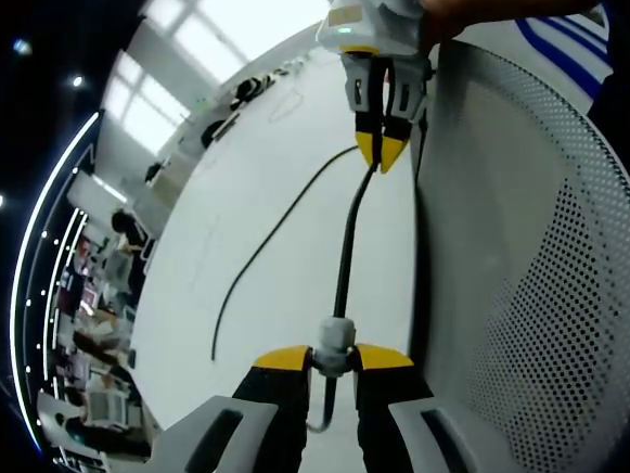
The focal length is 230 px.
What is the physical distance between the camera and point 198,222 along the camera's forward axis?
0.744 m

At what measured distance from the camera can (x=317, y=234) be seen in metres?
0.401

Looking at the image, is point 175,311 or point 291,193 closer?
point 291,193

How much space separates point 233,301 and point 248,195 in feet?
0.965

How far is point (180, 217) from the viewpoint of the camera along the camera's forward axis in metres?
0.921

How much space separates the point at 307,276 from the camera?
0.371m

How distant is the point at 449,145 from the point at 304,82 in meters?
0.962

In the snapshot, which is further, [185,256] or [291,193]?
[185,256]

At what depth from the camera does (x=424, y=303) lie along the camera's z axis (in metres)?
0.254

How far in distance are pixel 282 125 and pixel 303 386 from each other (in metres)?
0.817

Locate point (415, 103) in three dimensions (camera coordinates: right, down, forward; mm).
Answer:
(85, -117, 162)

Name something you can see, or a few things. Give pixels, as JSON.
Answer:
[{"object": "small grey cable gland", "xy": [335, 334]}, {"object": "black cable", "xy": [349, 242]}]

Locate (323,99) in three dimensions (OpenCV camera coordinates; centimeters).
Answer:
(2.2, -46.6, 68.3)

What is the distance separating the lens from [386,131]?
0.197 metres

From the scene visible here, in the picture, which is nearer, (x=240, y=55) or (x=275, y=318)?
(x=275, y=318)

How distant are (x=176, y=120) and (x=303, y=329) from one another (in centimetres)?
346.4

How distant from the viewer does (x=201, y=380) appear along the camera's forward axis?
396 millimetres

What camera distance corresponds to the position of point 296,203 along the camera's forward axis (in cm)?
47.5
